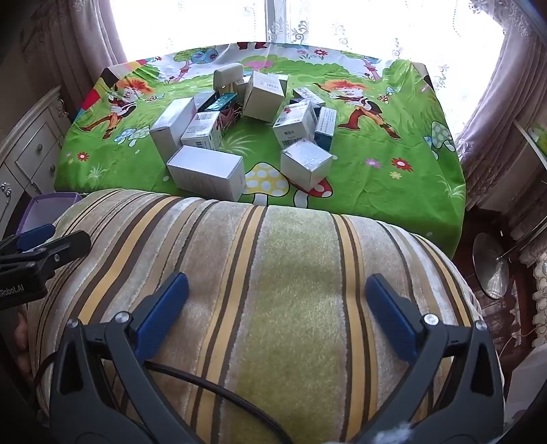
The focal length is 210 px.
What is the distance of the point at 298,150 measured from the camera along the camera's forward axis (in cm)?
22.7

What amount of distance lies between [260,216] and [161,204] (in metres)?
0.086

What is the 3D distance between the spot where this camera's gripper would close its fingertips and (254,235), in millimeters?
27

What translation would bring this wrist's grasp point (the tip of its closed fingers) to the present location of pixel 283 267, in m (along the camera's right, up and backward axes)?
(0.003, 0.006, 0.016)

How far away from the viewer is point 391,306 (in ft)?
0.251

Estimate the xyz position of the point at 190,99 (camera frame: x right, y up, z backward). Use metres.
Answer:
(-0.126, 0.164, -0.256)

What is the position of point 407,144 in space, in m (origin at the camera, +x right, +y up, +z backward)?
(0.221, 0.114, -0.293)

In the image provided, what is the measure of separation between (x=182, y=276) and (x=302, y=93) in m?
0.380

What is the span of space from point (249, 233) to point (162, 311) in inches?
2.86

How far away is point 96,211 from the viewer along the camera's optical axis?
0.458 ft

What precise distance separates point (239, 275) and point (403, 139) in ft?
1.145

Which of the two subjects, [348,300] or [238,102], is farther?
[238,102]

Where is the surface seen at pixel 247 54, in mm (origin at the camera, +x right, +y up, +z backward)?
(-96, 519, -542)

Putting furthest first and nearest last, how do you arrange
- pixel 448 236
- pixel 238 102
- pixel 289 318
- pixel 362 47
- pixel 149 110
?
pixel 362 47
pixel 149 110
pixel 238 102
pixel 448 236
pixel 289 318

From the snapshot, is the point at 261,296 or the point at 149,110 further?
the point at 149,110

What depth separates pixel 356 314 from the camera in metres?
0.095

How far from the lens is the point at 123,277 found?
0.103m

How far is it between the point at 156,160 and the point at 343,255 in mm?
295

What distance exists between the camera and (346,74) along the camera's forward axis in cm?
46.8

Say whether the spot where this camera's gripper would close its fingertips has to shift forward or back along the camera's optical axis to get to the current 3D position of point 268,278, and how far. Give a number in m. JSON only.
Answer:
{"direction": "back", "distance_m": 0.020}

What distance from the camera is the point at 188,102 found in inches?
9.90

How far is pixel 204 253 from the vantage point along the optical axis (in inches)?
4.78

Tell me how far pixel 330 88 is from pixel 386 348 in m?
0.500

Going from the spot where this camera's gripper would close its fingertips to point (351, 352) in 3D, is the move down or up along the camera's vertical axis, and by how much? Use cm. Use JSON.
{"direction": "down", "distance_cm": 3.0}

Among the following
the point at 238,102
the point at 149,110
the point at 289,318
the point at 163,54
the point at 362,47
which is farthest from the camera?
the point at 163,54

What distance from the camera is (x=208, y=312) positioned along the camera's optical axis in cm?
9.6

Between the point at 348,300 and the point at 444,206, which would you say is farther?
the point at 444,206
